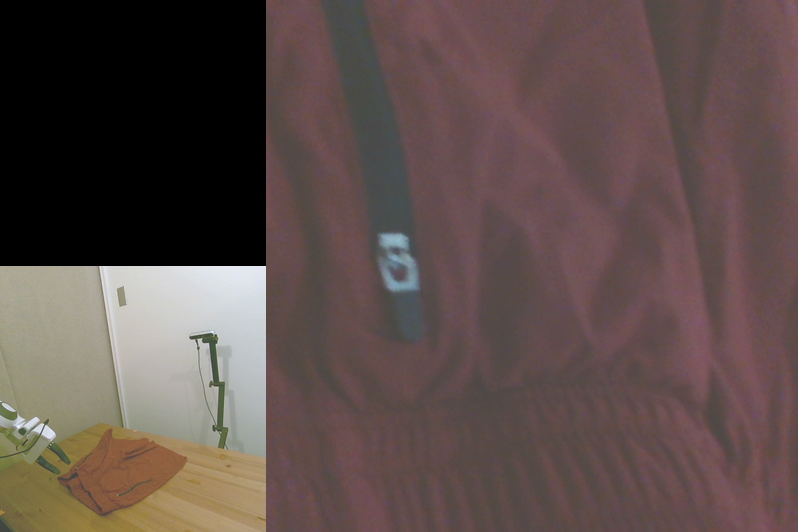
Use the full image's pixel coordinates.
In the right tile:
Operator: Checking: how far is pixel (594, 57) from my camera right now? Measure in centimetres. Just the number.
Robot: 24.9
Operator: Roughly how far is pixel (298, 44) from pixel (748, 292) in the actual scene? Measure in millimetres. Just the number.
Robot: 152
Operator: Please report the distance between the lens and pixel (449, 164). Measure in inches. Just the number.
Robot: 8.2
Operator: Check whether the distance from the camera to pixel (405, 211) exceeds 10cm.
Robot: yes
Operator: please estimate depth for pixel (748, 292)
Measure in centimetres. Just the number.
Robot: 28.6
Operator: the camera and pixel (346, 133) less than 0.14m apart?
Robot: no
